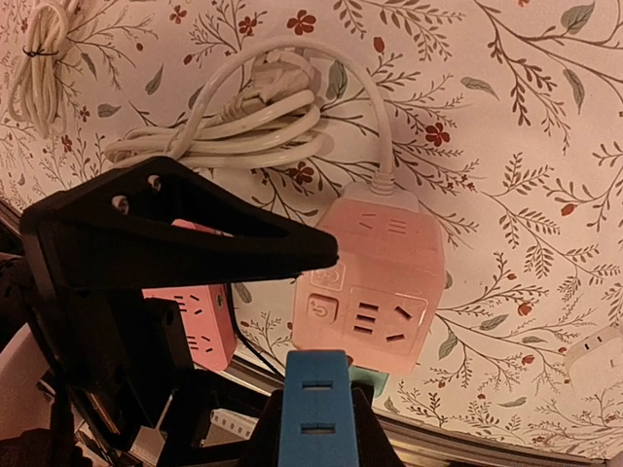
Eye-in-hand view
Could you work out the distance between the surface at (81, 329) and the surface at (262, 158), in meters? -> Estimated: 0.131 m.
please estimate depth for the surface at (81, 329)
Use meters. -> Estimated at 0.082 m.
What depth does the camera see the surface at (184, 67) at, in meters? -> Looks like 0.202 m.
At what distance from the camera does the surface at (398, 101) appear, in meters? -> The surface at (398, 101) sits about 0.178 m away.
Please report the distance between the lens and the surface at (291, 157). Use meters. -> 0.187 m, roughly.
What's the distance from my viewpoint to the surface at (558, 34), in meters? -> Roughly 0.133 m from the viewpoint.
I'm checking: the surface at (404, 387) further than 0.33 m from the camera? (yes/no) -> no
